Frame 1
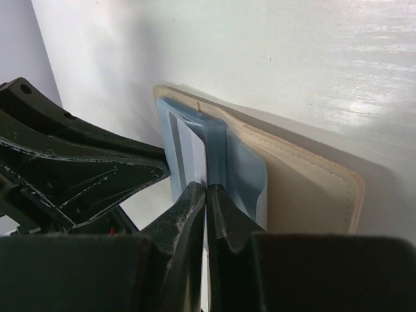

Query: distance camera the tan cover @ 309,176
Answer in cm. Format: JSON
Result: {"result_cm": 11.6}
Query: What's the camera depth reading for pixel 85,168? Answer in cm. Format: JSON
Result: {"result_cm": 19.2}
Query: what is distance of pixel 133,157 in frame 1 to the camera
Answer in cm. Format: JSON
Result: {"result_cm": 20.3}
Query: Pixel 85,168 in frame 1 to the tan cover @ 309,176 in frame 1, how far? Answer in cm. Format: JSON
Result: {"result_cm": 14.7}
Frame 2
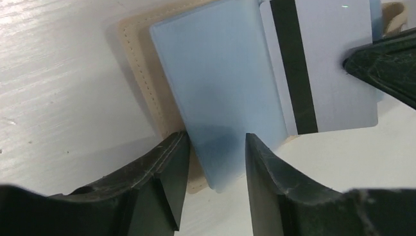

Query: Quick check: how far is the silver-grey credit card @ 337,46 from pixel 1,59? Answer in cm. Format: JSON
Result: {"result_cm": 15.8}
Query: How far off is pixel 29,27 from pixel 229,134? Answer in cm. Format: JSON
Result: {"result_cm": 10.5}
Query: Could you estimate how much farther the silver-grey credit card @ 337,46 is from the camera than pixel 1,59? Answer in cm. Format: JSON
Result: {"result_cm": 3.2}
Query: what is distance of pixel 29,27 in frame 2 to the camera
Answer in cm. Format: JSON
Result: {"result_cm": 11.5}
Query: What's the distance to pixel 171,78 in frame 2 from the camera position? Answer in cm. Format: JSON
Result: {"result_cm": 13.5}
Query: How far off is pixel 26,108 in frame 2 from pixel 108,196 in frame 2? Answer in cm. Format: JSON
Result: {"result_cm": 8.3}
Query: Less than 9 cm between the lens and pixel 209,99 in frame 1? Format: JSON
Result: {"result": false}
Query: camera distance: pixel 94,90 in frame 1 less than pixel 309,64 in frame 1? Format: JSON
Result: {"result": false}
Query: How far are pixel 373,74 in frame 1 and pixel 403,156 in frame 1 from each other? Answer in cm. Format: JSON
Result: {"result_cm": 2.8}
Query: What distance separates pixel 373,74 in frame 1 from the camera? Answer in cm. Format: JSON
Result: {"result_cm": 8.8}
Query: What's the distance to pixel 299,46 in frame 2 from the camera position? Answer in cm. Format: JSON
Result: {"result_cm": 15.0}
